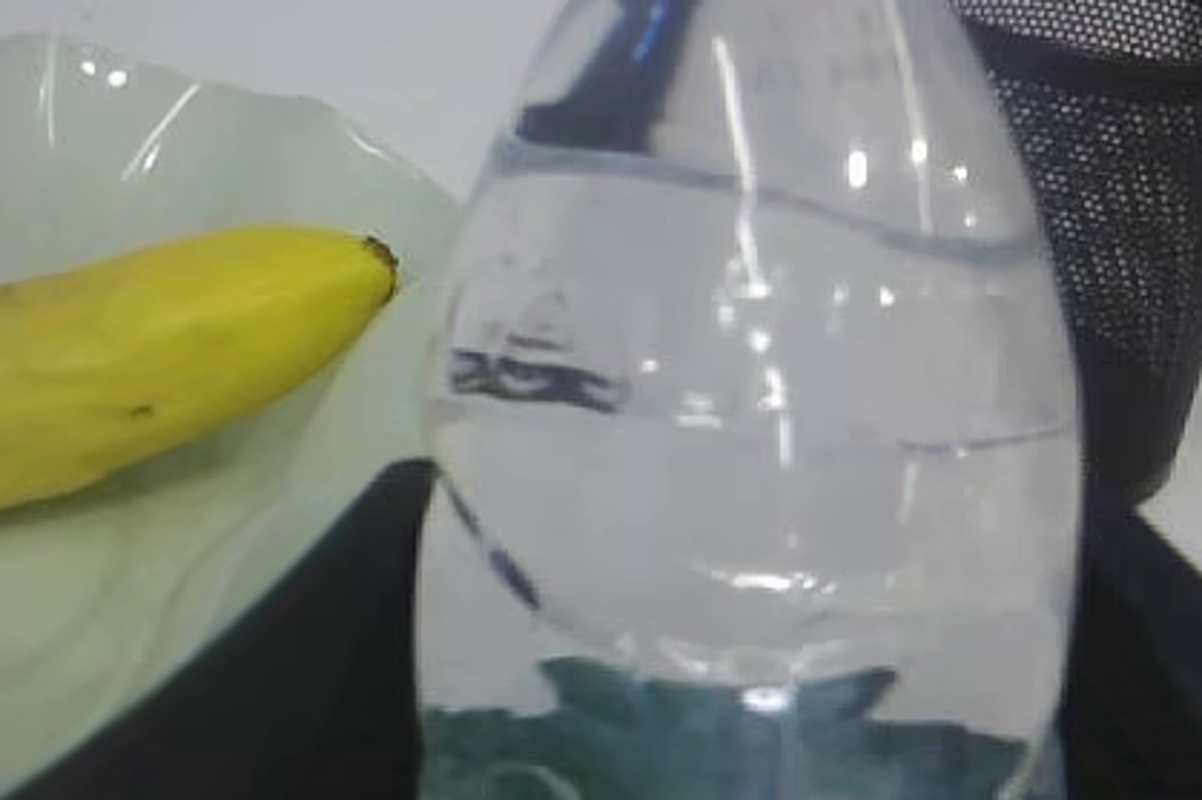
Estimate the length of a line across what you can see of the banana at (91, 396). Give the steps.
Real size ≈ 4.0 cm
Edge pixels: (61, 274), (110, 472)
Size in pixels = √((110 - 61)² + (472 - 274)²) = 204 px
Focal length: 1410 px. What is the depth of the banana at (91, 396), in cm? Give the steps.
Depth = focal length · real size / size in pixels = 1410 · 4.0 / 204 = 27.6 cm
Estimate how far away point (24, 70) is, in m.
0.339
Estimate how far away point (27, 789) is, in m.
0.074
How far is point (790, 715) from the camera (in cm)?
9.0
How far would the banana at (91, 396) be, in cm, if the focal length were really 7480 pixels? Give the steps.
Depth = focal length · real size / size in pixels = 7480 · 4.0 / 204 = 146.7 cm
